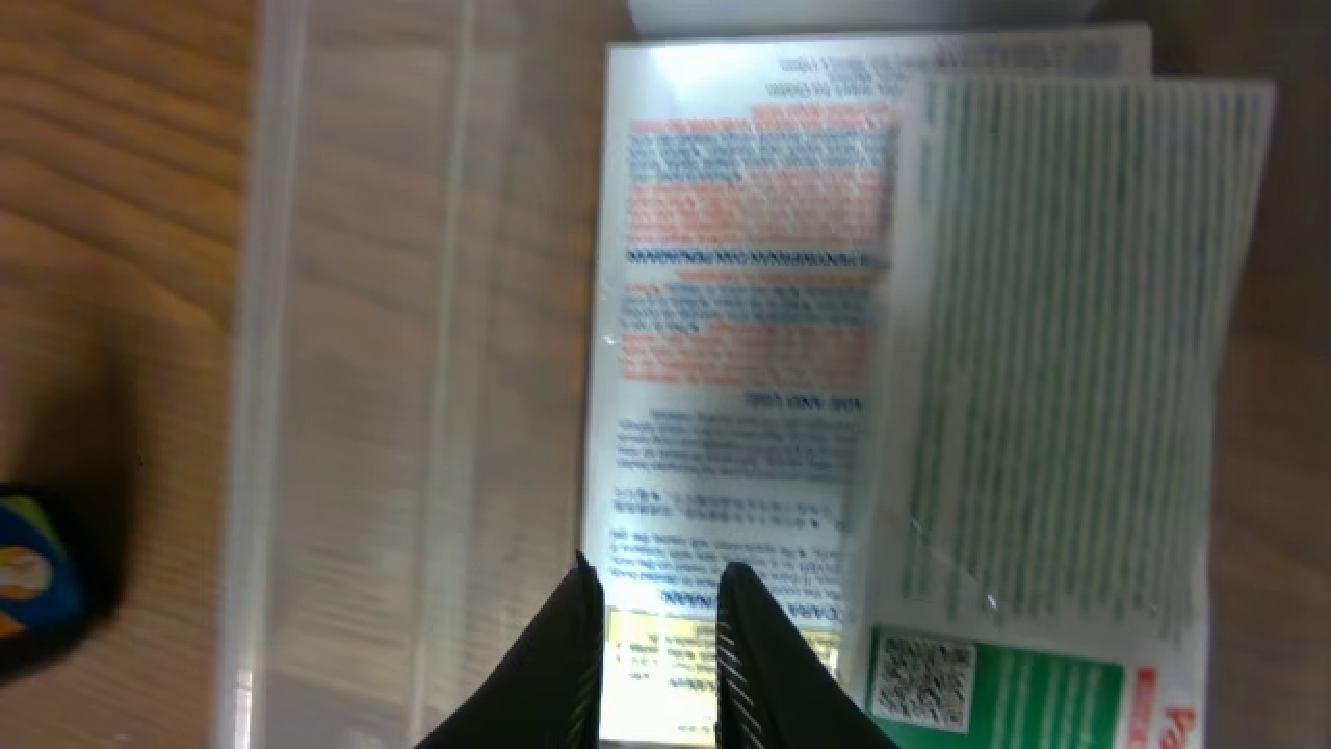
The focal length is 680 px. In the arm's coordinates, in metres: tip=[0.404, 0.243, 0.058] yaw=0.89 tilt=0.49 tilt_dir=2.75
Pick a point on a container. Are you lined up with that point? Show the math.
Container: pixel (404, 521)
Going straight down, the gripper lands at: (703, 527)
Offset right in the image ≈ -0.078 m
Offset up in the image ≈ -0.001 m
Image right, in the arm's axes = (cos(yaw), sin(yaw)) = (cos(0.89), sin(0.89)) = (0.629, 0.777)
Image up, in the arm's axes = (-sin(yaw), cos(yaw)) = (-0.777, 0.629)
Move = offset right × image right + offset up × image up = -0.078 × (0.629, 0.777) + (-0.001) × (-0.777, 0.629) = (-0.048, -0.061) m
New position = tip + move = (0.404, 0.243) + (-0.048, -0.061) = (0.356, 0.182) m
Length of the move = √((-0.048)² + (-0.061)²) = 0.078 m
Lined up (within 0.02 m)? 0.078 ≥ 0.02, so no
